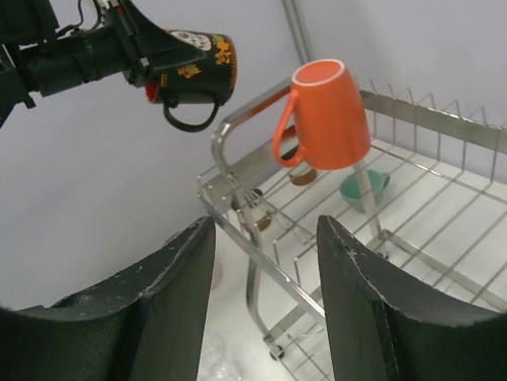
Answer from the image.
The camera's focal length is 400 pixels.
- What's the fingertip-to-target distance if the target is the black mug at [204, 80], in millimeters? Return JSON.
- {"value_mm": 427}
